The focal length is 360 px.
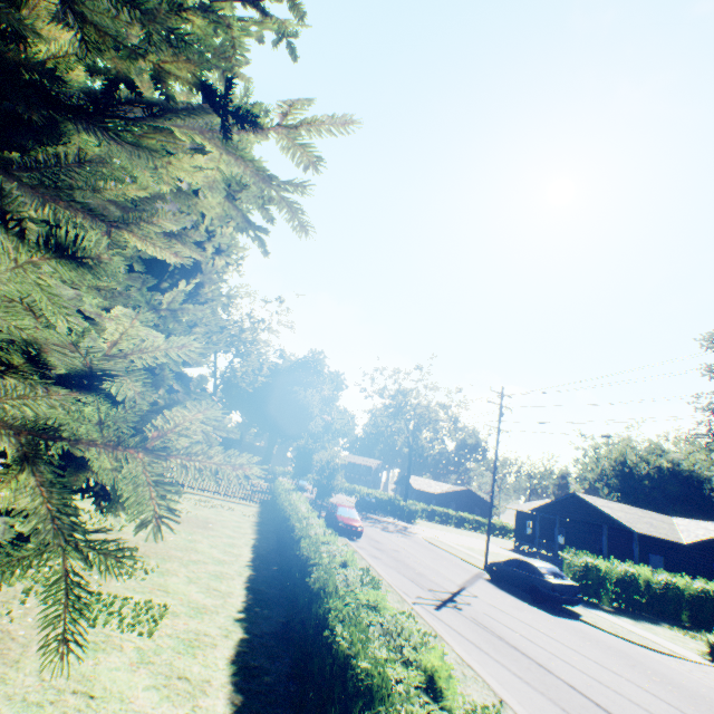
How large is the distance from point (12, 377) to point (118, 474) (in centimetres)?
96

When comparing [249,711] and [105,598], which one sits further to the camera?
[105,598]

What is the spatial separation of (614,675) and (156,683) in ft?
38.7

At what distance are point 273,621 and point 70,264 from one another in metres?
9.23

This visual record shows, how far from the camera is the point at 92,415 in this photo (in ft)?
8.02

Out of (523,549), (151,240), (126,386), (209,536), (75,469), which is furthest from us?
(523,549)

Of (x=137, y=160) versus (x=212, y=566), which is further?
(x=212, y=566)

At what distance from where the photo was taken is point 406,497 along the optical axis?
5456 cm

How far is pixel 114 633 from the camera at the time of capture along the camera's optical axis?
6324mm

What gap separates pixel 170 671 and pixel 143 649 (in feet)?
2.47

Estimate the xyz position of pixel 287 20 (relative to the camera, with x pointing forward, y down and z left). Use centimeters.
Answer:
(287, -270, 56)

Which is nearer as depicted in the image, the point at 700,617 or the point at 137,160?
the point at 137,160

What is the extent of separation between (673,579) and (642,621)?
5.40 meters

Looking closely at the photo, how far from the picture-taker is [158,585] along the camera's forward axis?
345 inches

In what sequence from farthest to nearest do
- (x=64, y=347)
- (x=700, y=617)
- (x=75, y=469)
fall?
(x=700, y=617) → (x=75, y=469) → (x=64, y=347)

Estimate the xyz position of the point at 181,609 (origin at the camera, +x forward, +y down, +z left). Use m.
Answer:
(7.78, 5.51, 3.83)

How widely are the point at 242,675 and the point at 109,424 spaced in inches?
237

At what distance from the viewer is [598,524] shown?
3117 centimetres

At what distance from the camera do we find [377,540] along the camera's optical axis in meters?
24.0

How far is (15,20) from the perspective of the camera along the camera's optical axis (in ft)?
7.26

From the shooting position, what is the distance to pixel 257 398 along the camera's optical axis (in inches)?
2579

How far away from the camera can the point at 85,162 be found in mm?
2896

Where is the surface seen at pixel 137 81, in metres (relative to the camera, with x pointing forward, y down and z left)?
(4.38, -3.38, 2.69)
